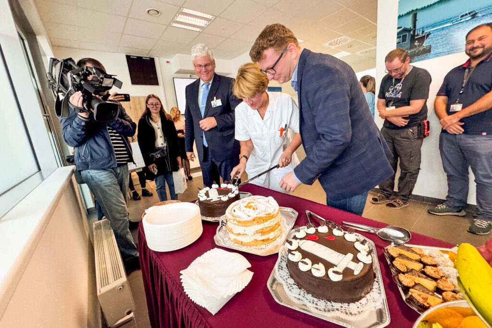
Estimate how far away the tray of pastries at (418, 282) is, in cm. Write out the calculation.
Endpoints: (384, 256), (455, 256)
Physical size ~ 19.6 cm
Apparent size = 455 - 384 = 71 px
Focal length ~ 200 px
Distance from the camera = focal length * physical size / apparent size = 200 * 19.6 / 71 = 55.2 cm
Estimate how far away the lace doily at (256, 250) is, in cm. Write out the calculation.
Endpoints: (213, 239), (287, 235)
Physical size ~ 29.2 cm
Apparent size = sqrt((287 - 213)**2 + (239 - 235)**2) = 74 px
Distance from the camera = focal length * physical size / apparent size = 200 * 29.2 / 74 = 78.9 cm
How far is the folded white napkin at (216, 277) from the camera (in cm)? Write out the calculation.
Endpoints: (191, 301), (242, 255)
Physical size ~ 20.8 cm
Apparent size = sqrt((242 - 191)**2 + (301 - 255)**2) = 69 px
Distance from the camera = focal length * physical size / apparent size = 200 * 20.8 / 69 = 60.3 cm
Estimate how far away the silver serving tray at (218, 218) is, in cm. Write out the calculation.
Endpoints: (196, 204), (251, 194)
Physical size ~ 28.4 cm
Apparent size = sqrt((251 - 196)**2 + (204 - 194)**2) = 56 px
Distance from the camera = focal length * physical size / apparent size = 200 * 28.4 / 56 = 101.4 cm
